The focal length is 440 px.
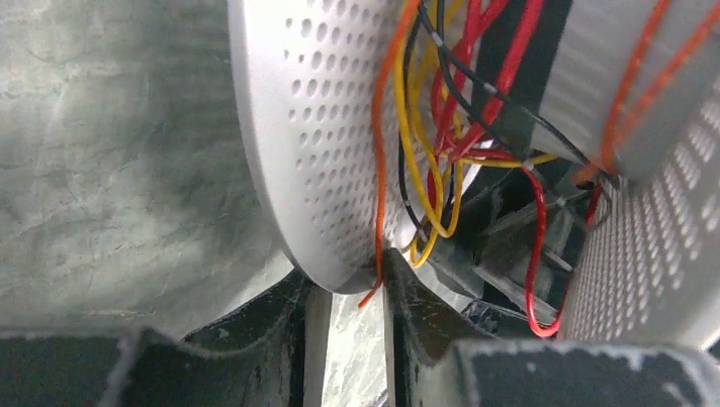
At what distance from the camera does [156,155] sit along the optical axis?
10.7 centimetres

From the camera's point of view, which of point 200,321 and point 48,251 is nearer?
point 48,251

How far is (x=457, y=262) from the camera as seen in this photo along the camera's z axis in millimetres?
200

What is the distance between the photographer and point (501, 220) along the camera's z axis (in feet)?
0.642

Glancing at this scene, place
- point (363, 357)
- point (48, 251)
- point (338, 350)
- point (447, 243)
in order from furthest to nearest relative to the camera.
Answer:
1. point (363, 357)
2. point (338, 350)
3. point (447, 243)
4. point (48, 251)

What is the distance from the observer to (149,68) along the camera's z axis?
10.0 cm

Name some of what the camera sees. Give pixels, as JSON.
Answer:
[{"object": "thin orange-red cable", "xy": [381, 160]}]

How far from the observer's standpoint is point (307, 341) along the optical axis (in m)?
0.099

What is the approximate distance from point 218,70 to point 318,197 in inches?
1.75

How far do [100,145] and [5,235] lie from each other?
0.080ft

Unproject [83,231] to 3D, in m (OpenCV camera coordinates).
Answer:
(-0.060, 0.006, 0.097)

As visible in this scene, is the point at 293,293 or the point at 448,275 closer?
the point at 293,293

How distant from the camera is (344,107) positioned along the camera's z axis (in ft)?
0.343

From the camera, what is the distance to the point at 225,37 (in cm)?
11.5

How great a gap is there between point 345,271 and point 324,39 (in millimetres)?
67

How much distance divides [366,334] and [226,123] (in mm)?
158

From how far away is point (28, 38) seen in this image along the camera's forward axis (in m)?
0.080

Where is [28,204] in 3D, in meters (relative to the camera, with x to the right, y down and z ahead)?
(-0.065, 0.000, 0.087)
